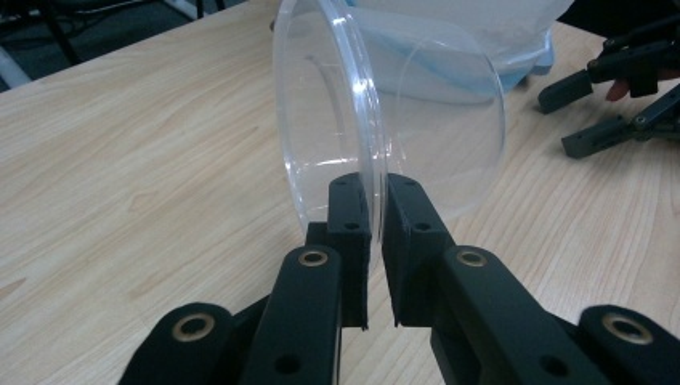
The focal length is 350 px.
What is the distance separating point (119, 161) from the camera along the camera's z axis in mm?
256

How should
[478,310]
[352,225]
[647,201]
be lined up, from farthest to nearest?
[647,201], [352,225], [478,310]

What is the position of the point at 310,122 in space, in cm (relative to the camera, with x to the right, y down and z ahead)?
(-1.7, -3.9, 19.4)

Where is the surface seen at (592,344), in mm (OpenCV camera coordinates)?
(39, 24, 54)

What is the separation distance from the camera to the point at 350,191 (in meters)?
0.098

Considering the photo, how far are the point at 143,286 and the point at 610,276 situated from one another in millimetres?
280

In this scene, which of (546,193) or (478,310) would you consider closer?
(478,310)

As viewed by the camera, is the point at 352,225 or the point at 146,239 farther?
the point at 146,239

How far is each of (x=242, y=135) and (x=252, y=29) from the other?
174 millimetres

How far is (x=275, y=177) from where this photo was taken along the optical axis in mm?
253

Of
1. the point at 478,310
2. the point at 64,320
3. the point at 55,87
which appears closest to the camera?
the point at 478,310

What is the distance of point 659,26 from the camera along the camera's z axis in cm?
26.1

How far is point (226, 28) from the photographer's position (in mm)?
385

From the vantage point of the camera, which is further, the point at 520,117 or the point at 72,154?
the point at 520,117

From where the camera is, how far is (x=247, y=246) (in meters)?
0.217

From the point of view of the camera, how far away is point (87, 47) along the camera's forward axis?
1.456 metres

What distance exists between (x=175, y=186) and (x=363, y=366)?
0.171 m

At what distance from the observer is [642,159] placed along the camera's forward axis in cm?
28.1

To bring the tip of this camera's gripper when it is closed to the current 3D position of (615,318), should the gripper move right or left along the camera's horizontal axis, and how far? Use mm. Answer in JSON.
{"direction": "right", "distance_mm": 35}

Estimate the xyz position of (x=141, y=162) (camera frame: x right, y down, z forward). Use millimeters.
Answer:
(-146, -22, 256)

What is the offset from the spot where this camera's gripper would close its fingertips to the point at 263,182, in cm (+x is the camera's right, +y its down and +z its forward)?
(-6.4, -1.5, 13.6)

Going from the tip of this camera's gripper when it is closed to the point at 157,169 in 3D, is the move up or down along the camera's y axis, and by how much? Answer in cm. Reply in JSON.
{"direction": "up", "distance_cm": 2.5}

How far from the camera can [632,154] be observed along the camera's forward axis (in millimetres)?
284

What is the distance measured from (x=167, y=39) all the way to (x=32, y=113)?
0.475 ft

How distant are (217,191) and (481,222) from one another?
18.3cm

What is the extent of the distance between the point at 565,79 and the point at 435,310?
0.299 meters

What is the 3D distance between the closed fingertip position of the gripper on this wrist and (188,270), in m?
0.140
